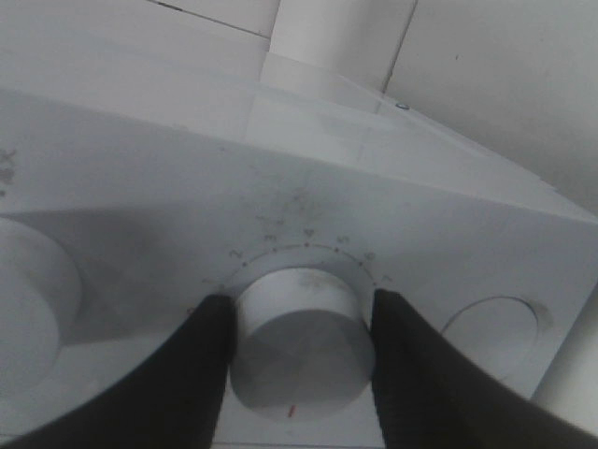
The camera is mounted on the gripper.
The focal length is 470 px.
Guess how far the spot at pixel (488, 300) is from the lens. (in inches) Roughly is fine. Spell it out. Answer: Five inches
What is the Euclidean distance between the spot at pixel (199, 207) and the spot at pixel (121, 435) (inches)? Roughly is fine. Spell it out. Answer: Two inches
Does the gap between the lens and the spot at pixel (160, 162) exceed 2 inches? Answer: Yep
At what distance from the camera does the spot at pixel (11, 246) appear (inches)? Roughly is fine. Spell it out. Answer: Four inches
